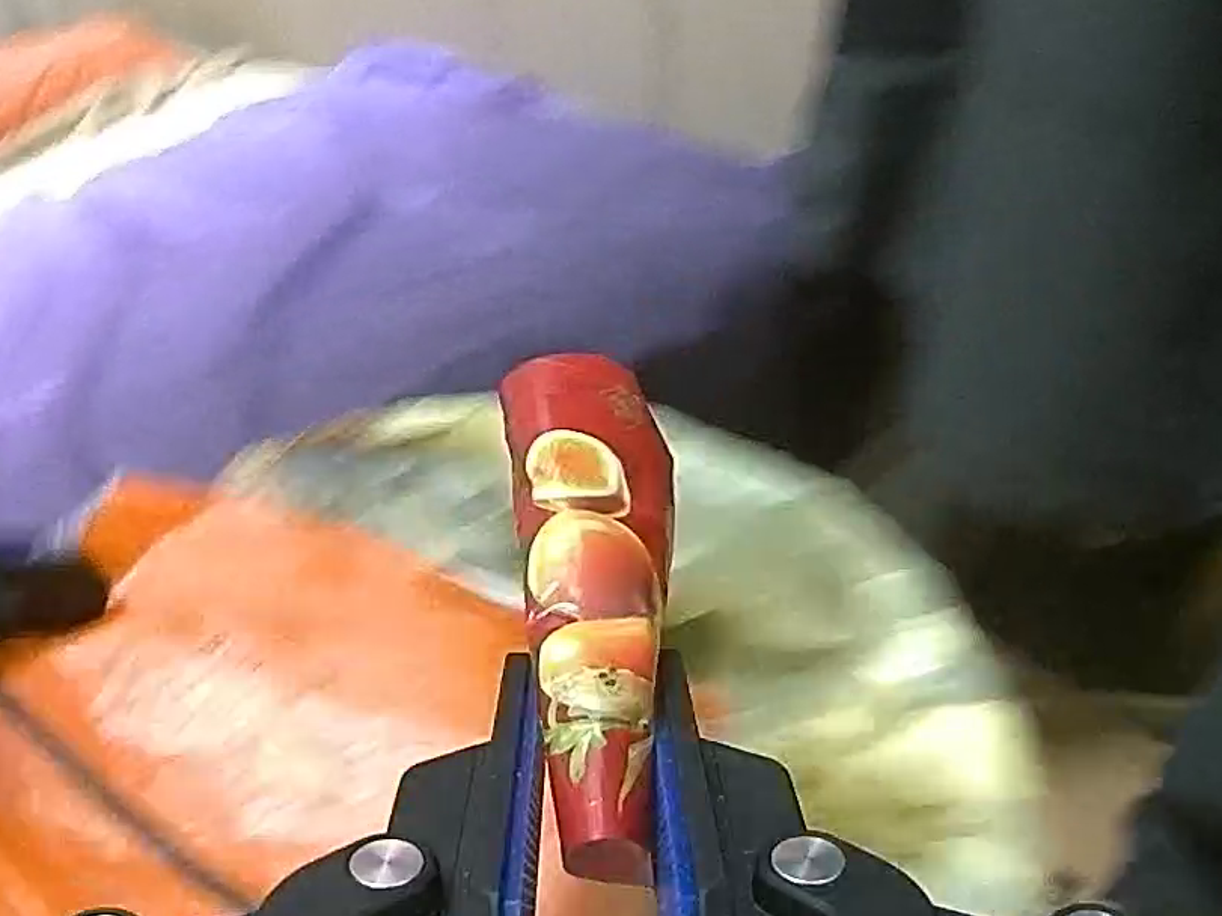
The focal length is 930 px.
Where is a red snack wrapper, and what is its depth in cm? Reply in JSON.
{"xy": [588, 455], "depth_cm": 13.0}
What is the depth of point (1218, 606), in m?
0.63
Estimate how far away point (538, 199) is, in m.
0.51
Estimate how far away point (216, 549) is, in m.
0.18
